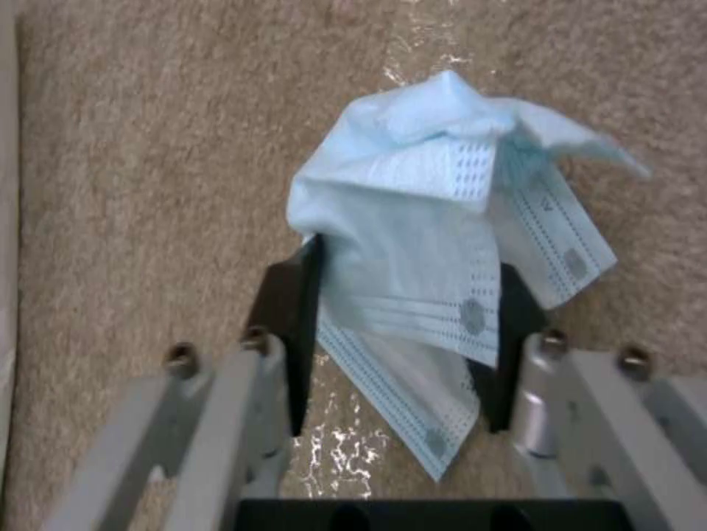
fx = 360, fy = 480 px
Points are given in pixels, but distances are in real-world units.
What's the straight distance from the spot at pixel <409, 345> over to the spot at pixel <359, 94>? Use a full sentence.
The straight-line distance between the spot at pixel <409, 345> and the spot at pixel <359, 94> is 74 millimetres.
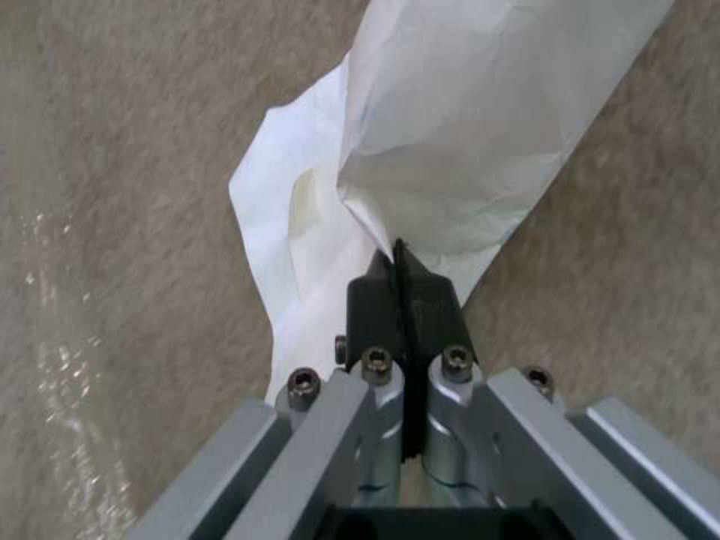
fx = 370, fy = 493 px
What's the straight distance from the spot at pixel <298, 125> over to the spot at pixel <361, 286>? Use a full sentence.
The straight-line distance between the spot at pixel <298, 125> and the spot at pixel <361, 286> is 101 millimetres.
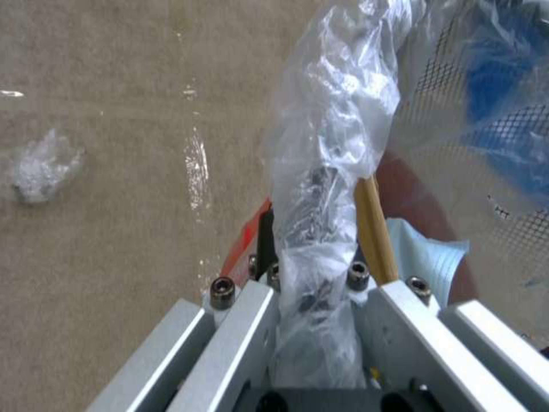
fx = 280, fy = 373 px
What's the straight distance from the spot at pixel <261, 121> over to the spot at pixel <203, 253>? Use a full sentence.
The straight-line distance between the spot at pixel <261, 121> and the spot at pixel <203, 253> is 279 millimetres.
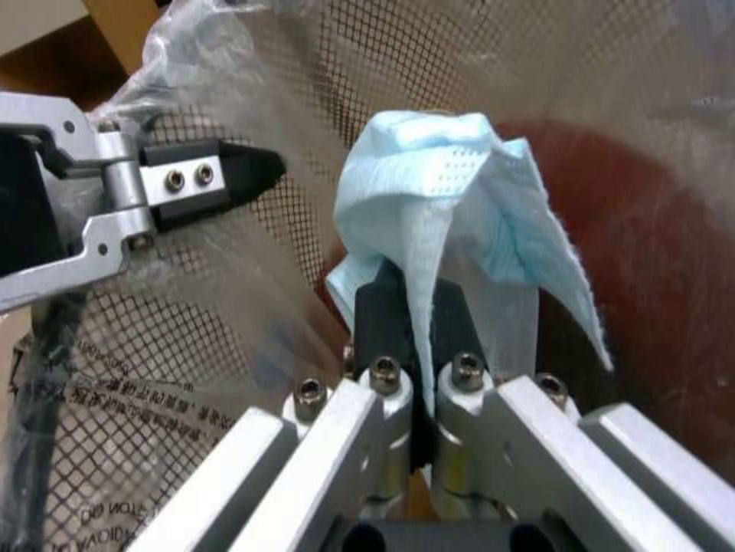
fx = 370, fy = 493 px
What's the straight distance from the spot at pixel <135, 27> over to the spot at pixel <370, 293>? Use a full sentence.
The straight-line distance between the spot at pixel <135, 27> and the spot at pixel <370, 293> is 1430 millimetres.
